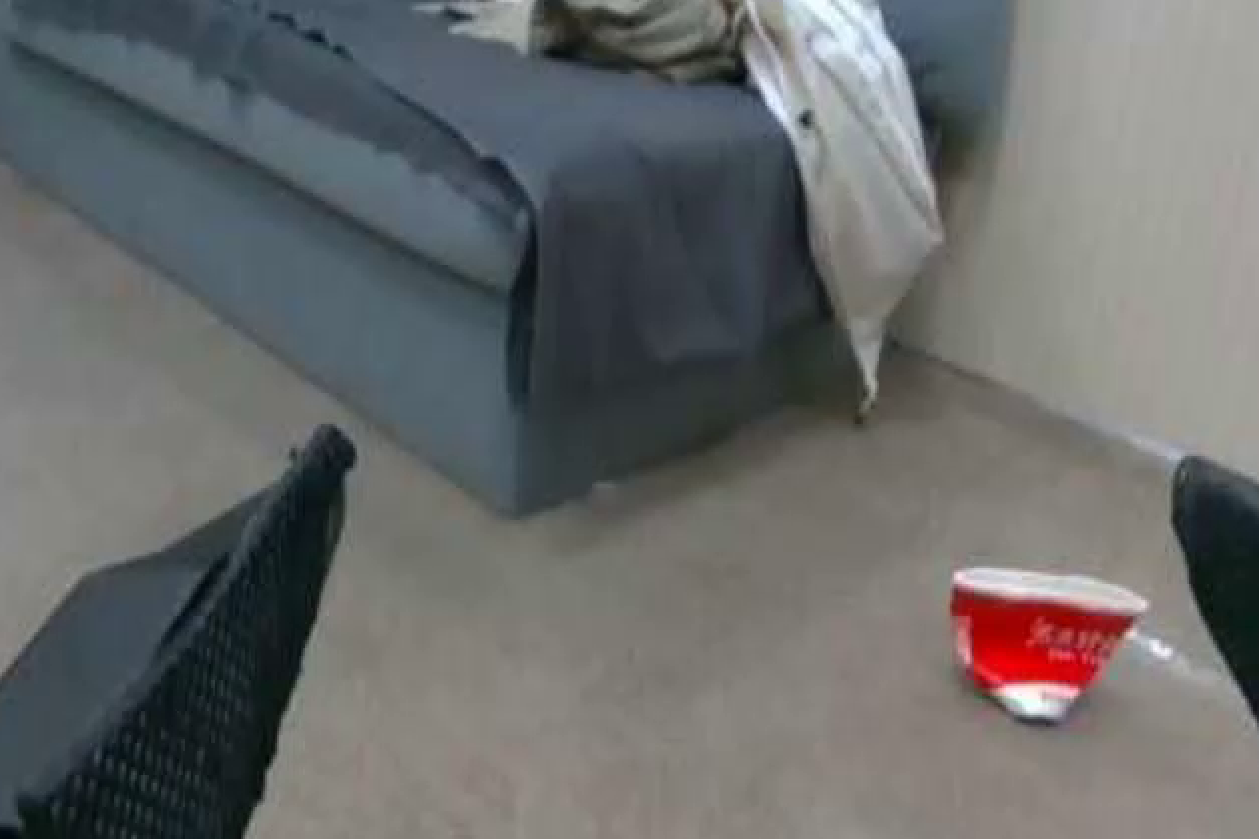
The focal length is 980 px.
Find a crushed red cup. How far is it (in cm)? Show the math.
Location: (1040, 638)
Edges: (955, 638), (1112, 654)
Span in pixels = √((1112 - 955)² + (654 - 638)²) = 158 px
Physical span ≈ 12.4 cm
Distance from the camera = focal length × physical span / span in pixels = 980 × 12.4 / 158 = 76.9 cm
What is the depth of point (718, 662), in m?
0.785
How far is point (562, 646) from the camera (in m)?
0.775
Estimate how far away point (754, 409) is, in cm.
114.7
